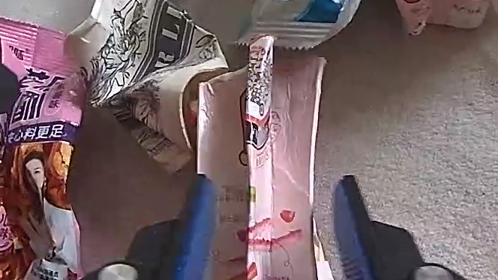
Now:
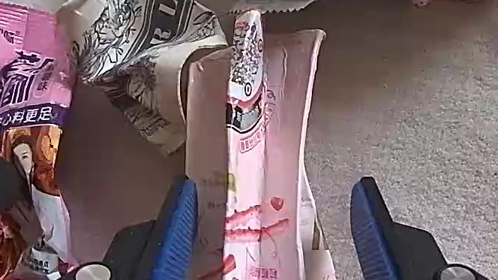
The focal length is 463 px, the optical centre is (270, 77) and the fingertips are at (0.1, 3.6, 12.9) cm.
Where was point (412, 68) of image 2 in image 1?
[406, 94]
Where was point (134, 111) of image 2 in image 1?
[141, 132]
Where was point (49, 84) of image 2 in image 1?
[60, 102]
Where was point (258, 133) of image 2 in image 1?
[267, 151]
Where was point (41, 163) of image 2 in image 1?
[53, 178]
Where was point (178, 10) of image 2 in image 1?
[179, 34]
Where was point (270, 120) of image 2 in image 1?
[276, 140]
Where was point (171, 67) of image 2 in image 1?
[173, 90]
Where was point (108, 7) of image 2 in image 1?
[113, 34]
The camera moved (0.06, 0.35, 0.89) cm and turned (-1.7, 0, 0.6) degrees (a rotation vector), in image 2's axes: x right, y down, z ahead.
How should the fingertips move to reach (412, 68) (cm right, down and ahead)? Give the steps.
Match in image 1: (406, 94)
Lens distortion: too large to triangulate
Depth by eye ≈ 14.8 cm
Right of the camera ≈ 4.7 cm
Down from the camera ≈ -0.3 cm
Offset = (right, down, depth) - fingertips = (4.7, -0.3, 14.8) - (0.1, 3.6, 12.9) = (4.6, -3.9, 1.9) cm
Between the fingers? no
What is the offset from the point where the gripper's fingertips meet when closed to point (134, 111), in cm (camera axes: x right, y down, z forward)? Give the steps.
Match in image 1: (141, 132)
Lens distortion: small
Corrected for the turn = (141, 132) rotated by (1.7, 0, -0.6) degrees = (142, 119)
Parallax in x = 142 - 134 = 8 px, too small to triangulate
Depth by eye ≈ 15.0 cm
Right of the camera ≈ -4.6 cm
Down from the camera ≈ 1.1 cm
Offset = (right, down, depth) - fingertips = (-4.6, 1.1, 15.0) - (0.1, 3.6, 12.9) = (-4.7, -2.5, 2.1) cm
Between the fingers? no
